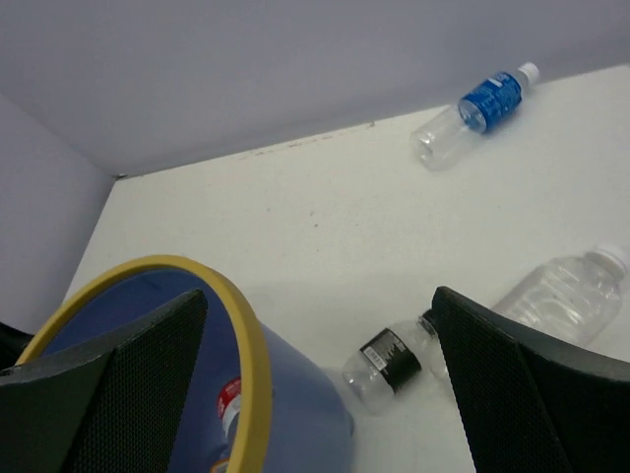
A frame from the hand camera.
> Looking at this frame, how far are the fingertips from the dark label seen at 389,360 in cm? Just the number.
30.5
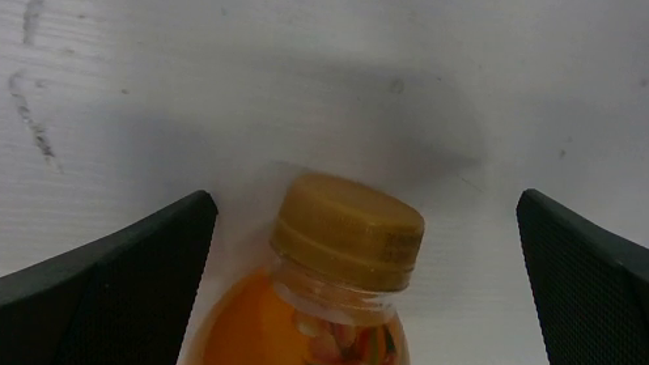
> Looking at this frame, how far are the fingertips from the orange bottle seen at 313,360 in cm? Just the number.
4.0
